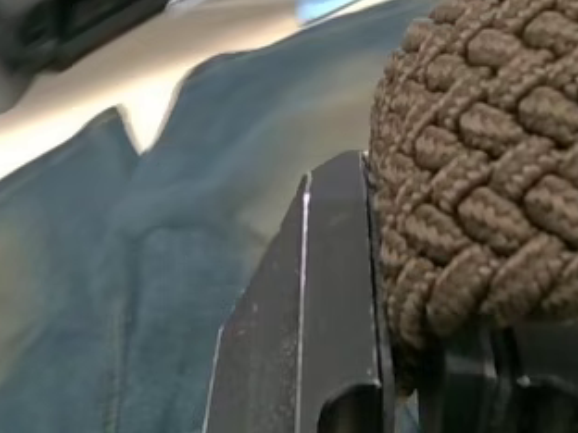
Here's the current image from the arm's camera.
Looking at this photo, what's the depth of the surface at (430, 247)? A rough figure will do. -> 62 millimeters.
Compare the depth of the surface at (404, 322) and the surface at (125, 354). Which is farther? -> The surface at (125, 354) is further.
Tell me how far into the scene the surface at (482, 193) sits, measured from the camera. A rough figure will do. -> Approximately 61 millimeters.
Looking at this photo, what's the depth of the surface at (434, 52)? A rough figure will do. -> Around 70 millimeters.
